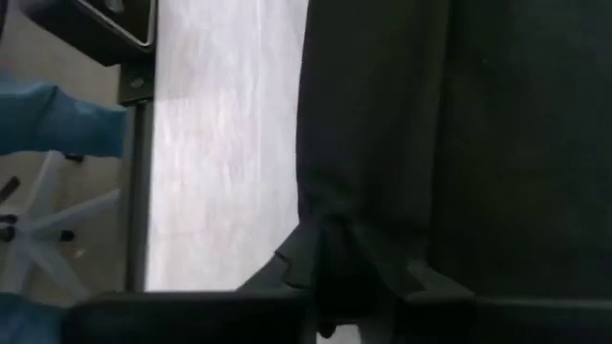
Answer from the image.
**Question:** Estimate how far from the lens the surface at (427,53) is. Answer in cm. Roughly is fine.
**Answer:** 12

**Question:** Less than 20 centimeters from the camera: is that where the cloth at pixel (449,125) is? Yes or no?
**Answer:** Yes

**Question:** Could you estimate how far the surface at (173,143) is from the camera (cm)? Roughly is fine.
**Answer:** 14

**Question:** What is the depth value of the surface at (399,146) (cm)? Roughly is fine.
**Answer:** 12

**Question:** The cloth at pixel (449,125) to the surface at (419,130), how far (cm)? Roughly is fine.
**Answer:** 1

